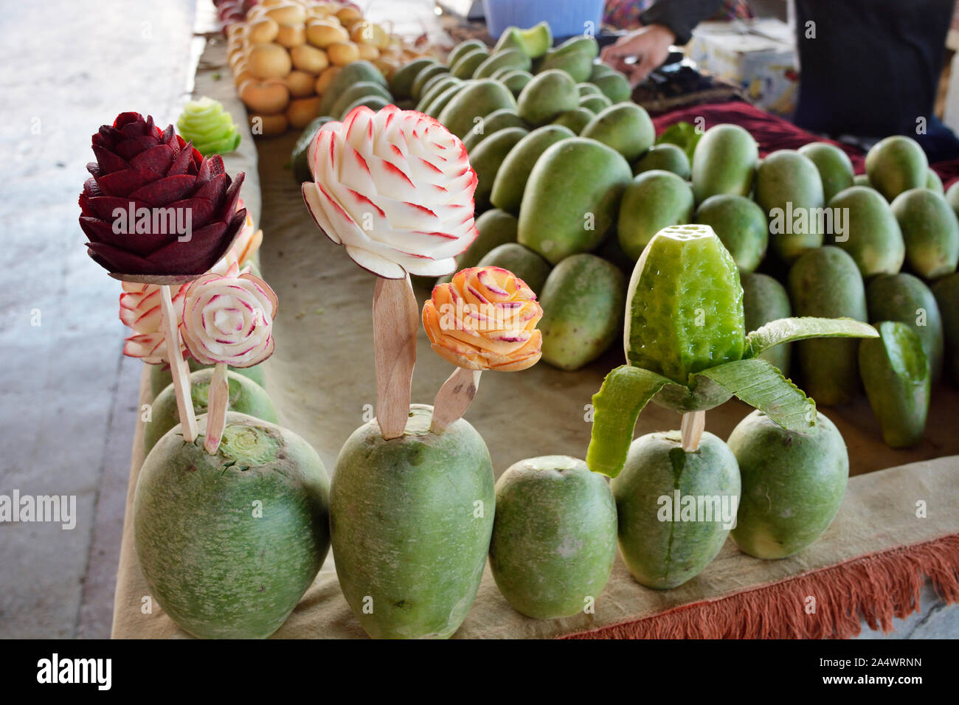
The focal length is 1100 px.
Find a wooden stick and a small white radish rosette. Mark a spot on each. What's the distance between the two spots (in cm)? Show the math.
Wooden stick: pixel (394, 352), depth ~ 61.1 cm
Small white radish rosette: pixel (392, 192), depth ~ 54.4 cm
Offset in the image plane ~ 7.9 cm
Depth offset = 61.1 - 54.4 = 6.7 cm
Distance = sqrt(offset in the image plane**2 + depth offset**2) = sqrt(7.9**2 + 6.7**2) = 10.4 cm
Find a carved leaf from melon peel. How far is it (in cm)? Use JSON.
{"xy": [802, 332], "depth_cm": 65.6}
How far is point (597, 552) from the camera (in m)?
0.680
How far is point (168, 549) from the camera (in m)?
0.630
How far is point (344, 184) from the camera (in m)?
0.547
